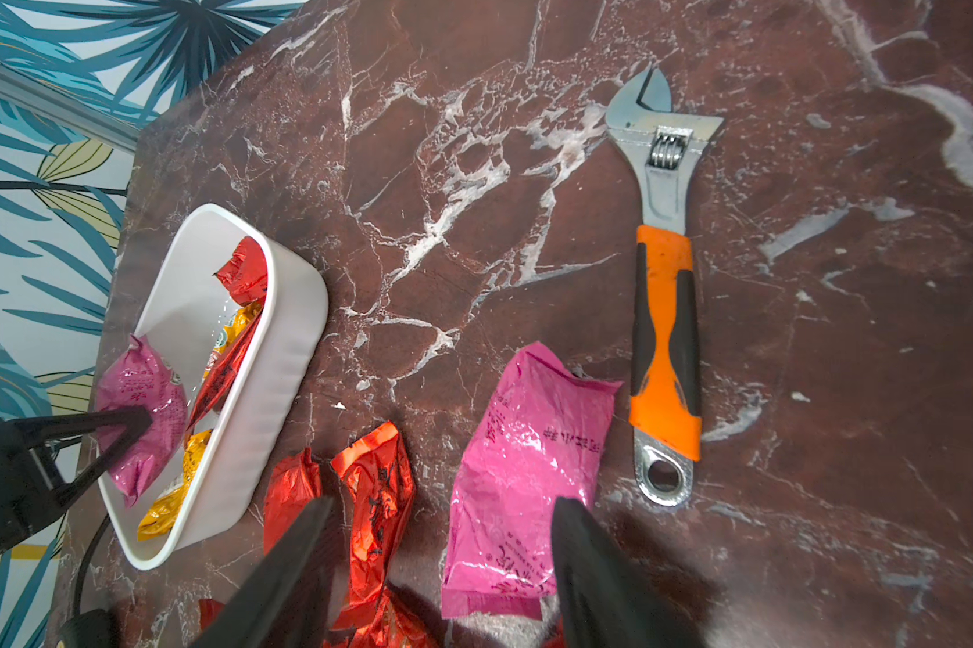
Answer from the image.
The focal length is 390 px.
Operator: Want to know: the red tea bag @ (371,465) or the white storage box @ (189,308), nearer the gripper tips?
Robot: red tea bag
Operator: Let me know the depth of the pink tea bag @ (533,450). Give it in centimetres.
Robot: 17.5
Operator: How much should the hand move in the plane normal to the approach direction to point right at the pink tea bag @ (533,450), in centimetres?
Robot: right by 4.1 and down by 4.8
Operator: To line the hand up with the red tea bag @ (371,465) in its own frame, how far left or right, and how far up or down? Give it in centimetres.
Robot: left by 4.6 and down by 11.5
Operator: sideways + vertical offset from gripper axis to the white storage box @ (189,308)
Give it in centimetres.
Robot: left by 24.2 and down by 9.0
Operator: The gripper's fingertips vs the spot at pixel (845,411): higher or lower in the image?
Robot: lower
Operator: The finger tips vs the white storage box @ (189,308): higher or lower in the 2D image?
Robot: lower
